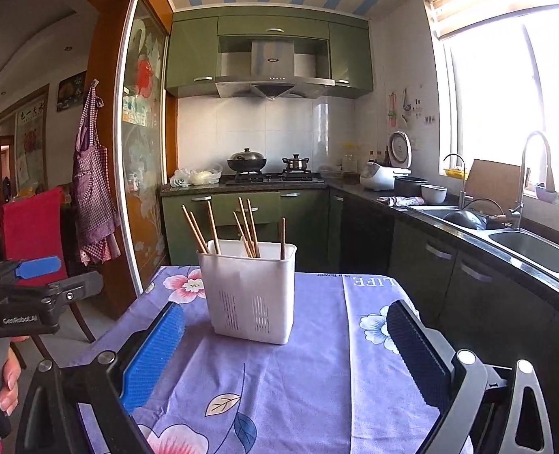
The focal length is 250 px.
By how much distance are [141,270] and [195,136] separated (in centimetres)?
136.1

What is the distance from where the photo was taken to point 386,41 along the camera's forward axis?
156.1cm

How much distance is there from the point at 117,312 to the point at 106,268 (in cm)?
34.1

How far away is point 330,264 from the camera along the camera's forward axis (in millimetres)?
1963

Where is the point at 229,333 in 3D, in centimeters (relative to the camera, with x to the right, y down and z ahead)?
(-8.6, 18.0, 39.3)

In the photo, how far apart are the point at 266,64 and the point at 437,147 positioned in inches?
58.01

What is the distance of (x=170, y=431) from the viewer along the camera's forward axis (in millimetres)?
205

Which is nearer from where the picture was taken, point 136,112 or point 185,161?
point 136,112

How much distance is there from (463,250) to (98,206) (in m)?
1.597

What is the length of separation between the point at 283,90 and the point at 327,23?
0.790m

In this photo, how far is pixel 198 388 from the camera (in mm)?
281

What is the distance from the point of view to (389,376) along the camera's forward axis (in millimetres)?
291

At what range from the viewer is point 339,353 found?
0.352 metres

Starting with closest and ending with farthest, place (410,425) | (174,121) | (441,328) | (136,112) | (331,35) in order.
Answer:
(410,425) → (441,328) → (136,112) → (331,35) → (174,121)

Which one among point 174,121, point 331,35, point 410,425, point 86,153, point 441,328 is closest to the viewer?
point 410,425

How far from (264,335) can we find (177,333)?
11.84 inches

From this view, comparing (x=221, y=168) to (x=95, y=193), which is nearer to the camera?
(x=95, y=193)

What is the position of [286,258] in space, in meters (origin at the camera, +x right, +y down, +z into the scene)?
(0.009, 0.044, 0.342)

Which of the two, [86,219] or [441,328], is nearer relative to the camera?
[441,328]

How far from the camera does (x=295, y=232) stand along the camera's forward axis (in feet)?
6.292

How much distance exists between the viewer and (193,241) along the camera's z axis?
6.040 ft

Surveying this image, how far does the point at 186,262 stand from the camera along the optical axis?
1.896 metres

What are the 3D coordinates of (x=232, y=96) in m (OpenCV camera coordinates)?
(-0.439, -1.217, 2.078)
